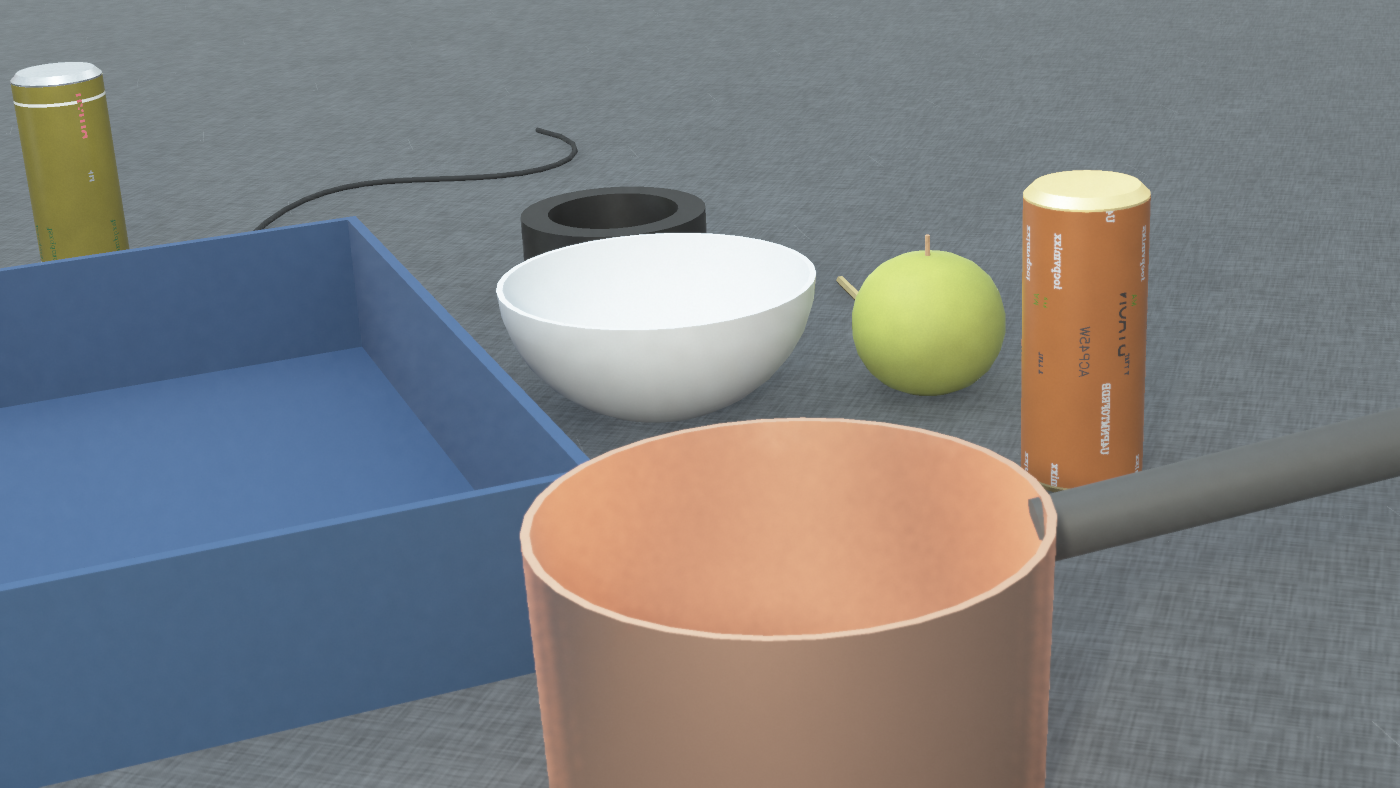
The distance from the camera to the pot at (838,566) comes out to 73.4 centimeters.
From the lens, the can at (69,160) is about 119.9 centimeters away.
Comparing the spot at pixel (1,771) with the bowl at (658,297), the nearer to the camera is the spot at pixel (1,771).
Measured from the camera, the farther of the spot at pixel (922,24) and the spot at pixel (1031,724) is the spot at pixel (922,24).
The pot at (838,566) lies at a distance from the bowl at (658,297) of about 35.9 centimeters.
From the viewpoint of this photo, the spot at pixel (540,421) is 78.5 centimeters away.
The range from the camera to the spot at pixel (777,615) is 74.3 centimeters.
